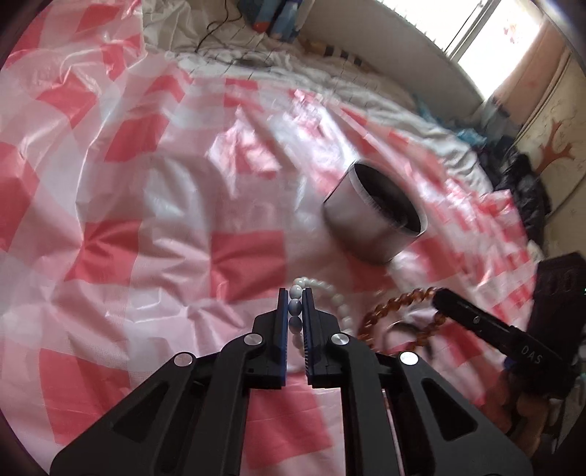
Locate a tin and estimate the distance from the camera (centimeters). Answer: (373, 212), 17 centimeters
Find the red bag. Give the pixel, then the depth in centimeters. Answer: The camera can't see the red bag from here.
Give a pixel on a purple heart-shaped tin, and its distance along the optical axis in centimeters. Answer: I can't answer that: there isn't a purple heart-shaped tin in the photo.
Tell me the distance from the viewpoint to the surface at (141, 269). I need it in centimeters. A rough figure will do. Reply in plain English. Answer: The estimated depth of the surface at (141, 269) from the camera is 12 centimeters.
In this picture, how far from the camera is the surface at (128, 281)? I need it in centimeters. A rough figure will do. Reply in plain English. Answer: The camera sees the surface at (128, 281) at a depth of 11 centimeters.
